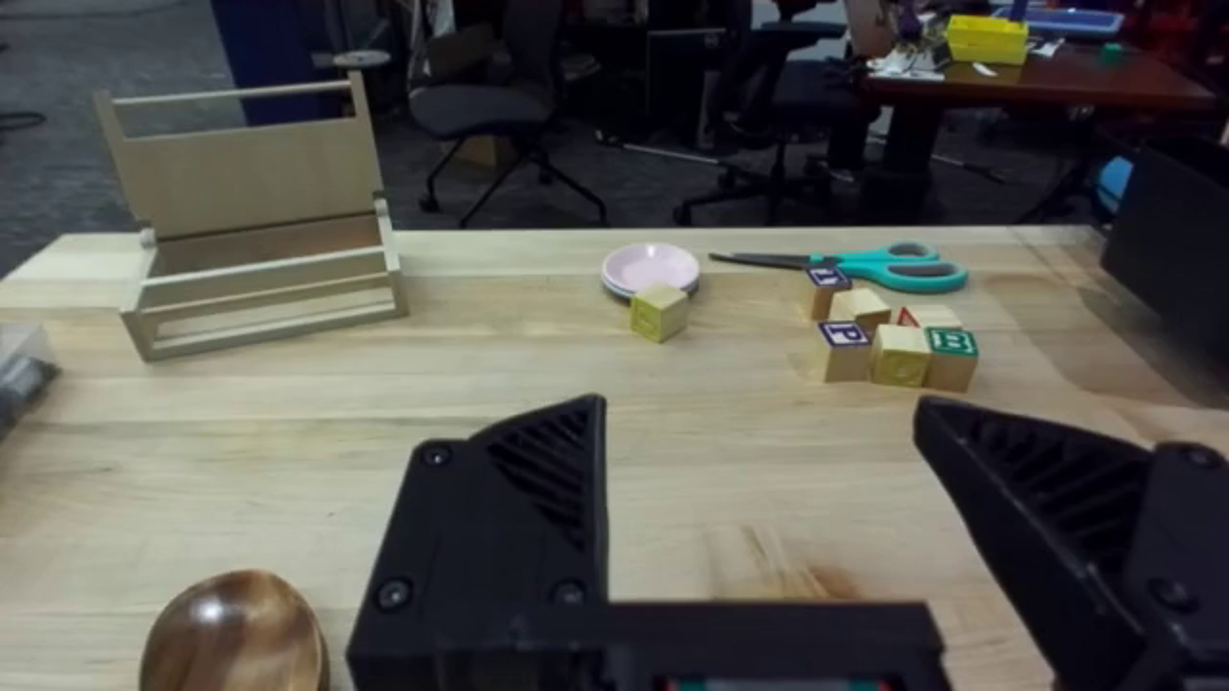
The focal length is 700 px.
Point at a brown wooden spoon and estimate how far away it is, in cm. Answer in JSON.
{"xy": [237, 634], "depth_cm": 30.8}
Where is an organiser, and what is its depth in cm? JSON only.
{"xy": [252, 212], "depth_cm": 57.4}
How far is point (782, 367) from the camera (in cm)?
49.0
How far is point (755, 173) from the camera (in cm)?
284.0
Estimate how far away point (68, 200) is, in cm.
299.1
